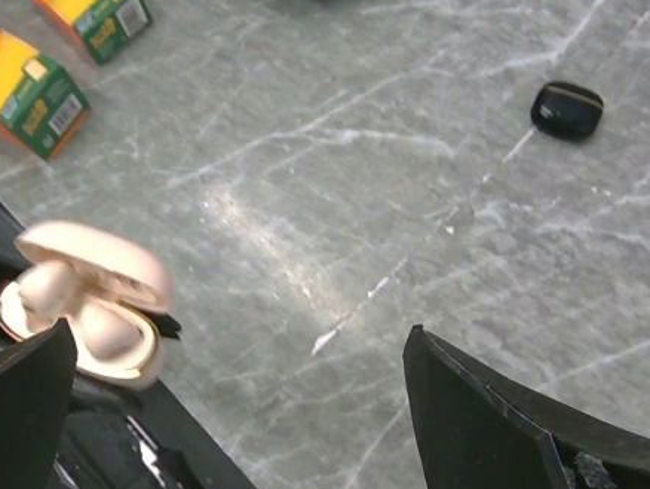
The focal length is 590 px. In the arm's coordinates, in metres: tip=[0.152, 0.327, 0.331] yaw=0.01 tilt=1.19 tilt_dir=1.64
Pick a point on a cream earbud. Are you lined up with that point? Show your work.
Cream earbud: at (109, 333)
Spot straight below the gripper: (318, 418)
Offset right in the image ≈ -0.044 m
Offset up in the image ≈ 0.007 m
Image right, in the arm's axes = (cos(yaw), sin(yaw)) = (cos(0.01), sin(0.01)) = (1.000, 0.010)
Image up, in the arm's axes = (-sin(yaw), cos(yaw)) = (-0.010, 1.000)
Move = offset right * image right + offset up * image up = -0.044 * (1.000, 0.010) + 0.007 * (-0.010, 1.000) = (-0.044, 0.007) m
Goal = tip + move = (0.152, 0.327) + (-0.044, 0.007) = (0.108, 0.334) m
Distance to move = sqrt((-0.044)^2 + 0.007^2) = 0.045 m
Lined up (within 0.02 m)? 0.045 >= 0.02, so no
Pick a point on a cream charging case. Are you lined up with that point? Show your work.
Cream charging case: at (122, 277)
Spot straight below the gripper: (318, 418)
Offset right in the image ≈ -0.039 m
Offset up in the image ≈ 0.024 m
Image right, in the arm's axes = (cos(yaw), sin(yaw)) = (cos(0.01), sin(0.01)) = (1.000, 0.010)
Image up, in the arm's axes = (-sin(yaw), cos(yaw)) = (-0.010, 1.000)
Move = offset right * image right + offset up * image up = -0.039 * (1.000, 0.010) + 0.024 * (-0.010, 1.000) = (-0.039, 0.024) m
Goal = tip + move = (0.152, 0.327) + (-0.039, 0.024) = (0.113, 0.351) m
Distance to move = sqrt((-0.039)^2 + 0.024^2) = 0.046 m
Lined up (within 0.02 m)? 0.046 >= 0.02, so no
